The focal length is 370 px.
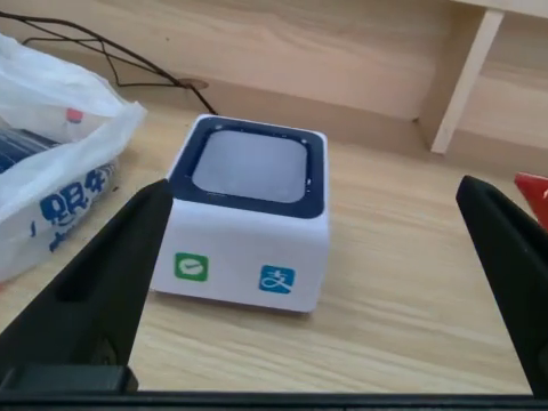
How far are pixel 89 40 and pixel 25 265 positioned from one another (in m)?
0.42

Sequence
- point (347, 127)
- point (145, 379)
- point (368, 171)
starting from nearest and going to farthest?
point (145, 379)
point (368, 171)
point (347, 127)

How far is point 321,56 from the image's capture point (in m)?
0.52

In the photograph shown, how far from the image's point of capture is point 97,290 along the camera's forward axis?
7.9 cm

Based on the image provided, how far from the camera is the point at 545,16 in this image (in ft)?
1.19

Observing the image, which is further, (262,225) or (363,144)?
(363,144)

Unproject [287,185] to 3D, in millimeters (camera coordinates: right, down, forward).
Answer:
(8, -12, 225)

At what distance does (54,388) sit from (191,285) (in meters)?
0.16

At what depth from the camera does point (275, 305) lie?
21.6 cm

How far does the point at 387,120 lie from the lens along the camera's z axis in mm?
530

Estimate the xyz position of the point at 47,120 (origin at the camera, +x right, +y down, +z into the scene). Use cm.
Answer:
(-20.9, -7.9, 35.4)

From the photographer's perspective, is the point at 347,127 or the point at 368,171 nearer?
the point at 368,171

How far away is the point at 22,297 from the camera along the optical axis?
21.7 cm

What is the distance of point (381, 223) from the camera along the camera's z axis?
0.32m

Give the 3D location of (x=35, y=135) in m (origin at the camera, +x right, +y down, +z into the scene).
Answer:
(-0.207, -0.061, 0.334)

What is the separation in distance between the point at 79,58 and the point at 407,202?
0.48 m

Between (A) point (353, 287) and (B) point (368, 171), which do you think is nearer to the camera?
(A) point (353, 287)

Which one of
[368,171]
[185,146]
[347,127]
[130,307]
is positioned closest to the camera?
[130,307]

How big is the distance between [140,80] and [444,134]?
1.329 feet

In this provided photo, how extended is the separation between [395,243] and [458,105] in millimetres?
228

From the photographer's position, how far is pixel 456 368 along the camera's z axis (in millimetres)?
213

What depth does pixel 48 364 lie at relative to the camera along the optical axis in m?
0.06

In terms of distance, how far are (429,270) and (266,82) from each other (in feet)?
1.26
